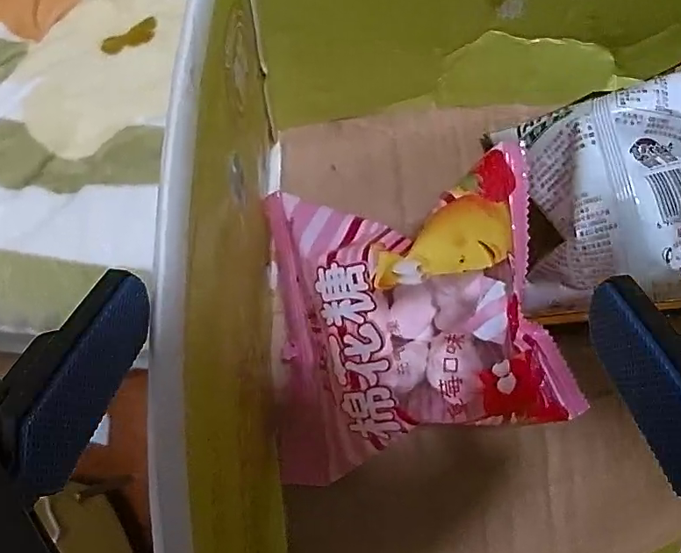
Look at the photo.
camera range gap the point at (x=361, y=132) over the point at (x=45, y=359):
7 inches
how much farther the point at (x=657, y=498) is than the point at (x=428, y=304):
2 inches
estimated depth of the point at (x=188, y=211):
5 inches
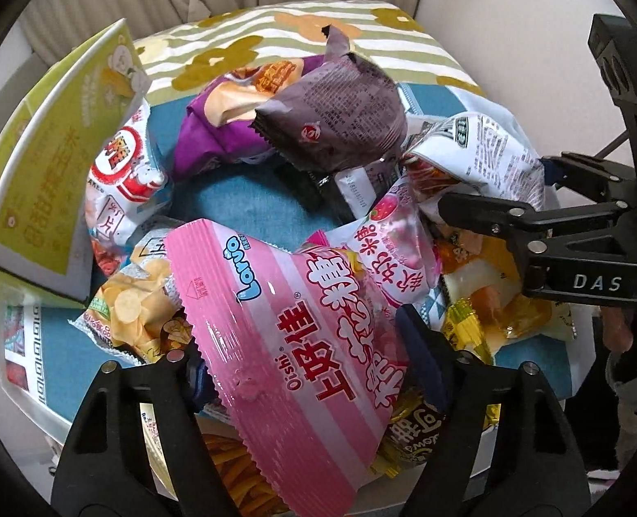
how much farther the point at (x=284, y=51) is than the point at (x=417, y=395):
15 inches
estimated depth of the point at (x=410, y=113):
9 inches
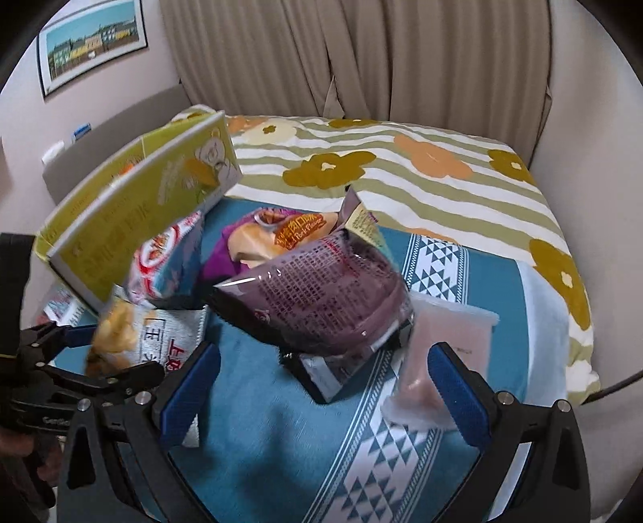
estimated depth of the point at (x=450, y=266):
9 inches
